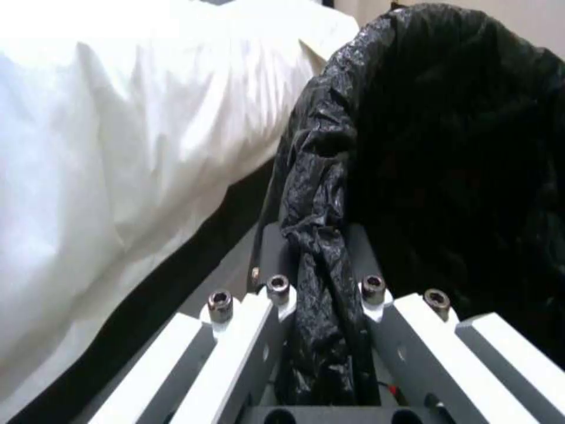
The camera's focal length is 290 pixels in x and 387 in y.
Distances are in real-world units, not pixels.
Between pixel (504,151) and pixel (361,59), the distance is 0.124 m.
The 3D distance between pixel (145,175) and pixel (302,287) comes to 0.284 m.
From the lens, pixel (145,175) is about 0.321 m away.
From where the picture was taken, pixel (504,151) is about 0.180 m away.
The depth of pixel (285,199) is 0.110 m.
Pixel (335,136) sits 0.110 m from the camera.
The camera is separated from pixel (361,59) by 0.120 m.
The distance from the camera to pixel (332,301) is 0.091 m.
